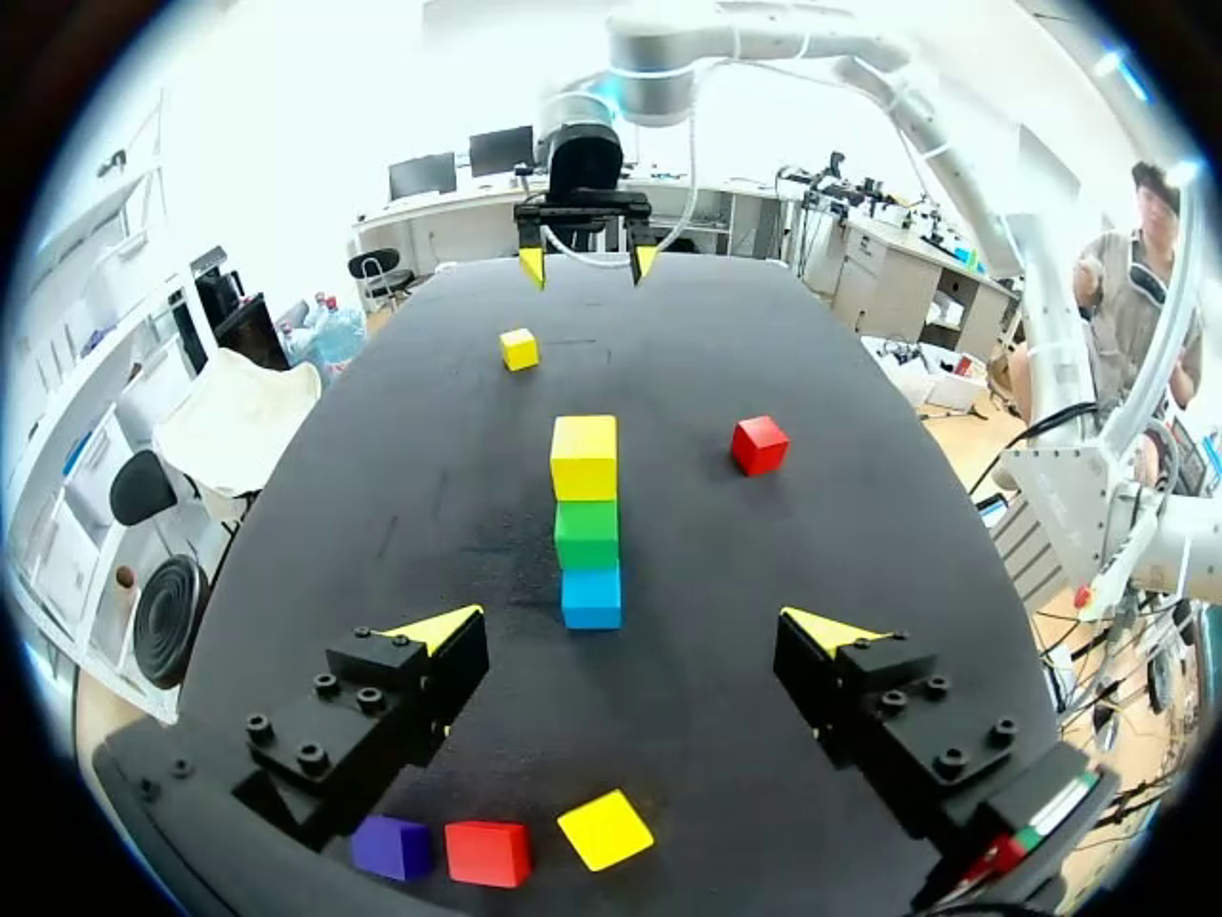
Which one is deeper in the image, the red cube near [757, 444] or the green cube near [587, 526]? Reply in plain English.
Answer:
The red cube, it's more distant.
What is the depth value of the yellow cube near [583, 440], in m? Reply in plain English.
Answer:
I'd say 0.195 m.
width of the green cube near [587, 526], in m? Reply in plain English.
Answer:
About 0.031 m across.
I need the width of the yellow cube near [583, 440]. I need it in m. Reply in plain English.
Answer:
Around 0.030 m across.
